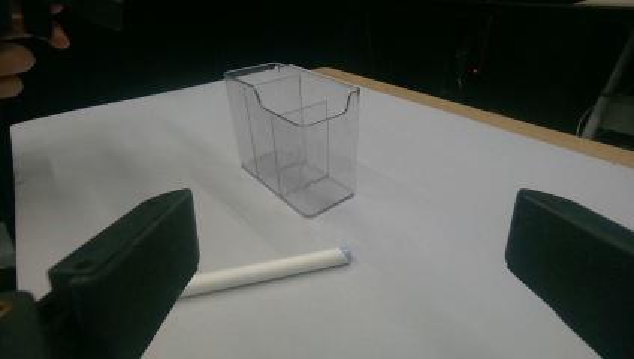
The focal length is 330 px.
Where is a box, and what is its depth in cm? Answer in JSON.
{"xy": [295, 135], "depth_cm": 24.1}
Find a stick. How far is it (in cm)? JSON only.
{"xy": [266, 271], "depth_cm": 22.2}
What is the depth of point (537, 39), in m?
1.755
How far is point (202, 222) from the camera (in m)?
0.280
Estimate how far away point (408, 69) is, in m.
1.715
